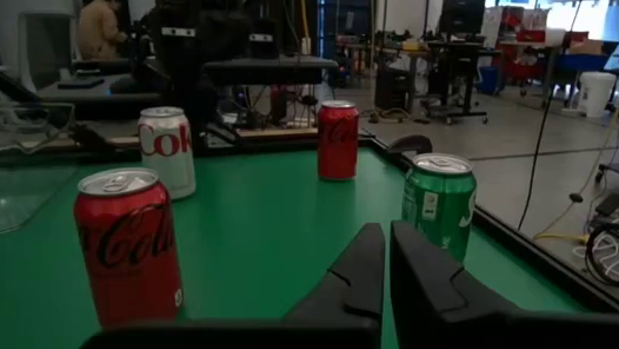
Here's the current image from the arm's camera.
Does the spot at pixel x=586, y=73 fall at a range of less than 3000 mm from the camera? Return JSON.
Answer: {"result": false}
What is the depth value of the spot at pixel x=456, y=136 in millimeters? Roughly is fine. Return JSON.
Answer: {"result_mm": 4169}
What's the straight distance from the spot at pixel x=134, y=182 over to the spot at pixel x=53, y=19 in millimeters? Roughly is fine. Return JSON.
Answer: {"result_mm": 3677}
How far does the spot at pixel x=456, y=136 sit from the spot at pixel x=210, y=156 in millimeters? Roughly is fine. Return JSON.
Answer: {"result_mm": 3899}
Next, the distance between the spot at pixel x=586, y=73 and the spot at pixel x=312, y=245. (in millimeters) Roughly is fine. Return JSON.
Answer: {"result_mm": 5199}
